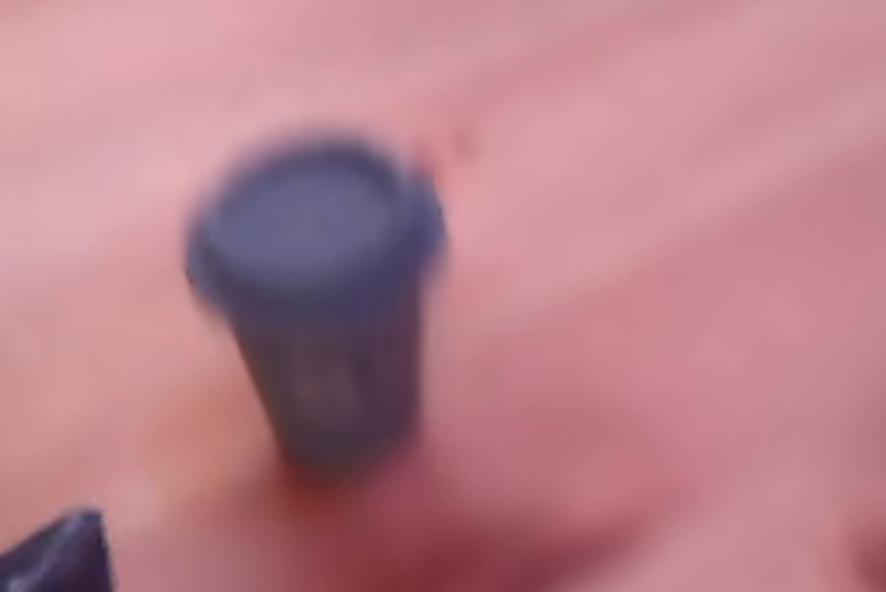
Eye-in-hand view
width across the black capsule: 1.2 inches.
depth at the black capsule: 8.0 inches.
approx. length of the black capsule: 1.8 inches.
